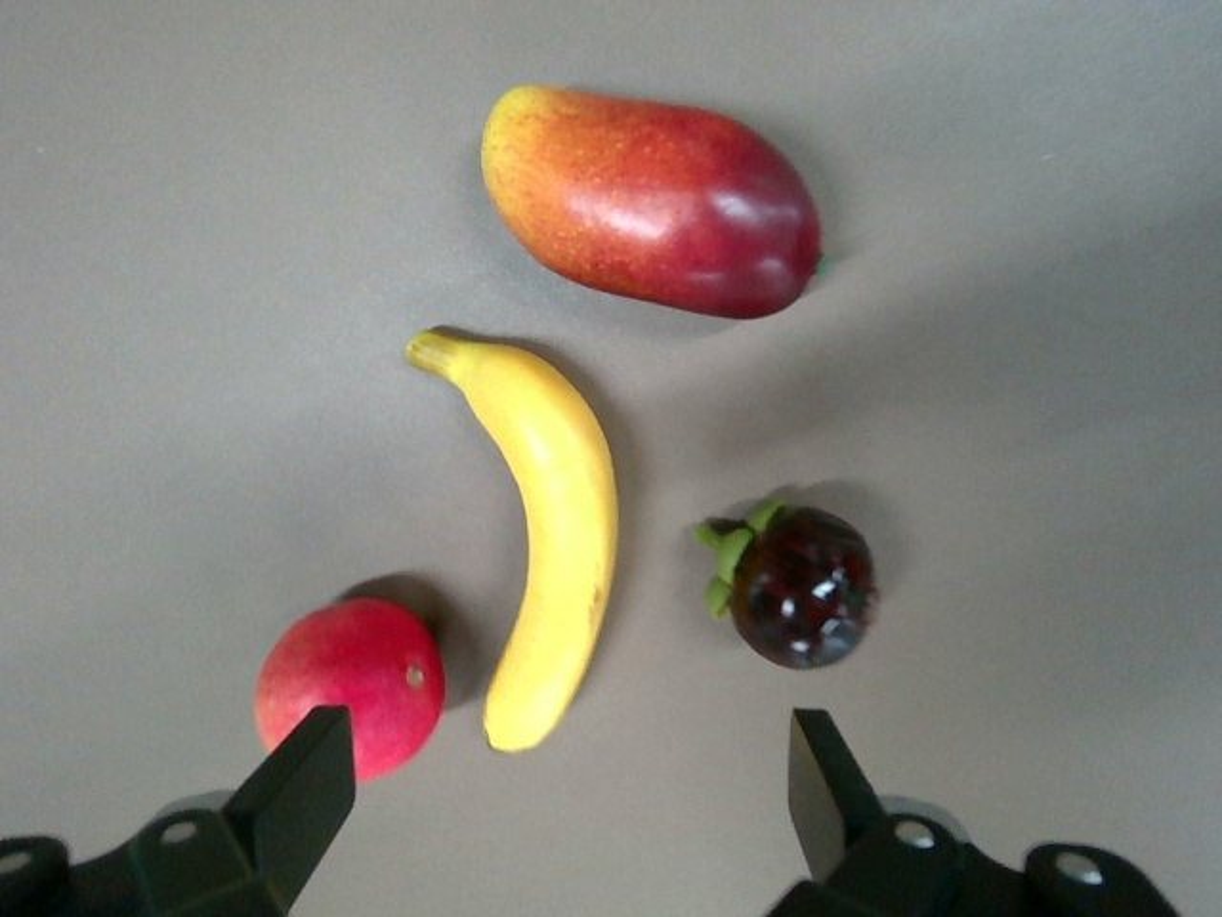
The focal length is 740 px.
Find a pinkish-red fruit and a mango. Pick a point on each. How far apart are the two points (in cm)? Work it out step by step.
Pinkish-red fruit: pixel (350, 684), depth ~ 29.3 cm
Mango: pixel (650, 199), depth ~ 22.9 cm
Difference in the image plane ~ 20.6 cm
Depth difference = 29.3 - 22.9 = 6.4 cm
Total distance = sqrt(difference in the image plane**2 + depth difference**2) = sqrt(20.6**2 + 6.4**2) = 21.6 cm
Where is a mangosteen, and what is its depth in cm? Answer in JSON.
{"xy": [800, 585], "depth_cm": 26.9}
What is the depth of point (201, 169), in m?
0.30
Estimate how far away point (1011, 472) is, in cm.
29.6
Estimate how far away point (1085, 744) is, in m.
0.33
